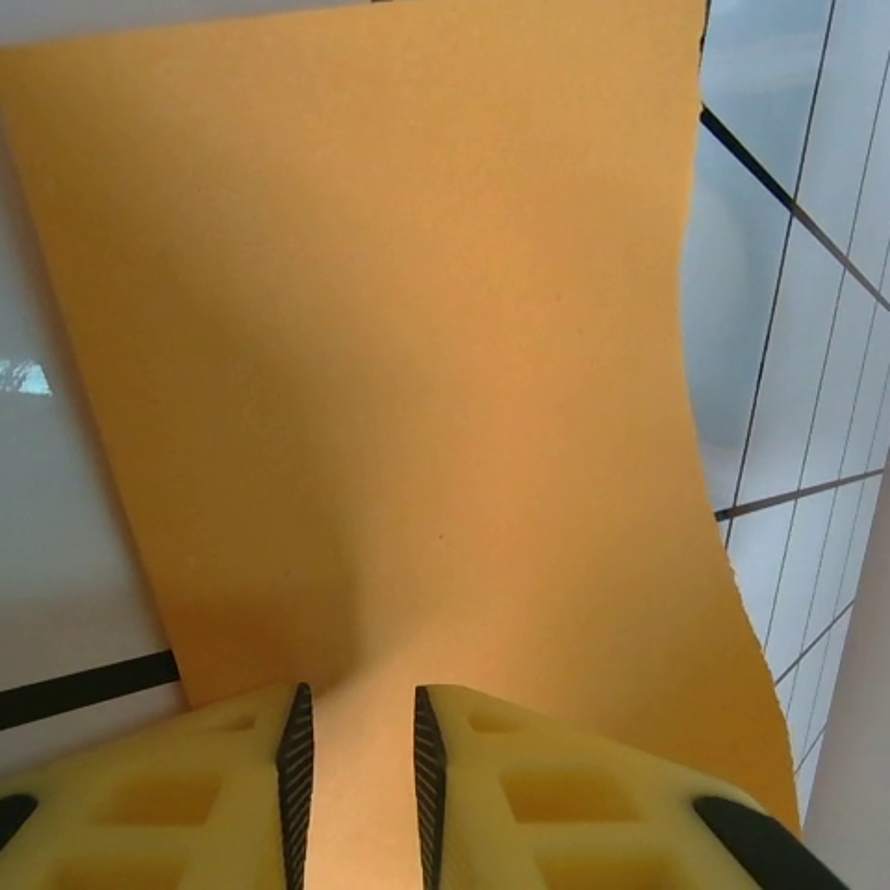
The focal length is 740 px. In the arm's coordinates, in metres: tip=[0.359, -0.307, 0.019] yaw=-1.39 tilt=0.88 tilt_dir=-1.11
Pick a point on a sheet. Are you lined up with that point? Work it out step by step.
Sheet: pixel (392, 373)
Spot straight below the gripper: (315, 692)
Offset right in the picture ≈ 0.014 m
Offset up in the picture ≈ 0.042 m
Picture right, in the arm's axes = (cos(yaw), sin(yaw)) = (cos(-1.39), sin(-1.39)) = (0.180, -0.984)
Picture up, in the arm's axes = (-sin(yaw), cos(yaw)) = (0.984, 0.180)
Move = offset right * picture right + offset up * picture up = 0.014 * (0.180, -0.984) + 0.042 * (0.984, 0.180) = (0.044, -0.006) m
Goal = tip + move = (0.359, -0.307) + (0.044, -0.006) = (0.403, -0.313) m
Length of the move = sqrt(0.044^2 + (-0.006)^2) = 0.044 m
Lined up (within 0.02 m)? 0.044 >= 0.02, so no
